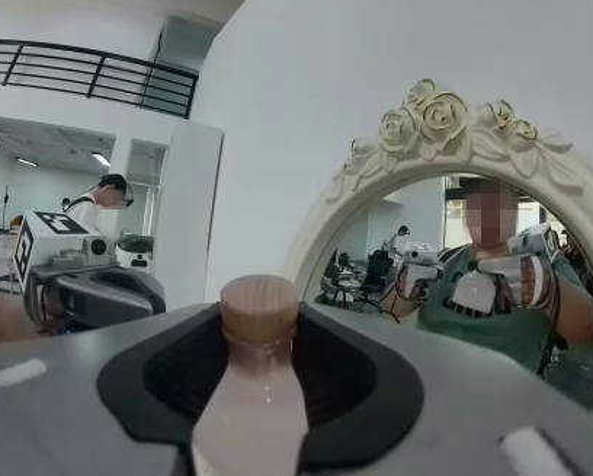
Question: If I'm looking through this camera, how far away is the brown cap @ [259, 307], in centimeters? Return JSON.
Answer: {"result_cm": 9.9}

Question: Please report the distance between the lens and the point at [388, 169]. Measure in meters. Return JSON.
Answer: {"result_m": 0.232}

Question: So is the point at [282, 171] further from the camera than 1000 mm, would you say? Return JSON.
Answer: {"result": false}

